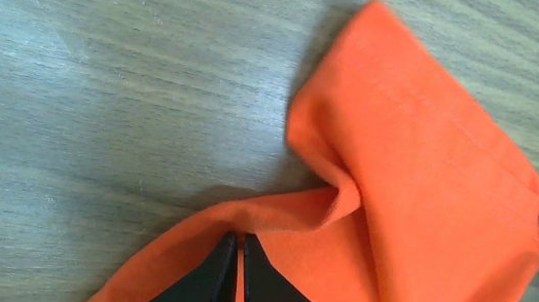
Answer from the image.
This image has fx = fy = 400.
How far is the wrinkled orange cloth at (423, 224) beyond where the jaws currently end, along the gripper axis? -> 1.1 centimetres
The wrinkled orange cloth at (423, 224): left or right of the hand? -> right
